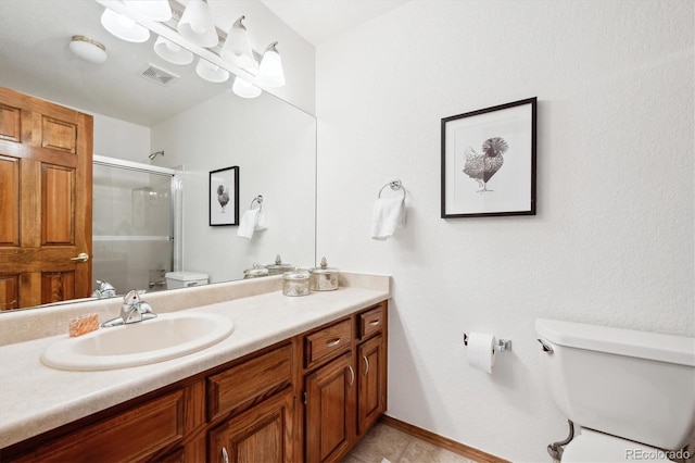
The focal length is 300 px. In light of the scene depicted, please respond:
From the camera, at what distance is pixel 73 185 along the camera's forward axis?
1087 mm

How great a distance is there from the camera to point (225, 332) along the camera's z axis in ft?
3.28

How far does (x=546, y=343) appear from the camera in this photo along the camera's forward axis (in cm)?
123

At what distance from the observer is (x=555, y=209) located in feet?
4.41

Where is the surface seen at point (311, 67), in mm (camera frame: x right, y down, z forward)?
(-251, -1130, 2102)

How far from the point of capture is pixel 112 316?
114 cm

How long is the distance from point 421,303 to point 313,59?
5.84ft

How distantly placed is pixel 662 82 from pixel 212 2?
199 cm

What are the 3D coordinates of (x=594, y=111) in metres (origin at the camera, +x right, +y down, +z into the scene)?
(1.03, -0.50, 1.26)

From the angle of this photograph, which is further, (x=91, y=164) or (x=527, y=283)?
(x=527, y=283)

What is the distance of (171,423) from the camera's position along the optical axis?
79 cm

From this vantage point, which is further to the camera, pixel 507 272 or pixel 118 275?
pixel 507 272

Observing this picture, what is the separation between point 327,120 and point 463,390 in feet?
5.94

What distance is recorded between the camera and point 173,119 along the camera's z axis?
140 cm

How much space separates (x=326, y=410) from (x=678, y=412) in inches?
48.6

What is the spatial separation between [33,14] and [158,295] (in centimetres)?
106

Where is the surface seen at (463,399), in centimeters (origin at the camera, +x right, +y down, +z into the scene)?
(60, 87, 157)

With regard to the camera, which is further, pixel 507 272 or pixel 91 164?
pixel 507 272

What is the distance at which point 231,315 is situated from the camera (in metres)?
1.29

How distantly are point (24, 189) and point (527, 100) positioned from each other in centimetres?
195

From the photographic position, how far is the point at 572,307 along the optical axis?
131 cm
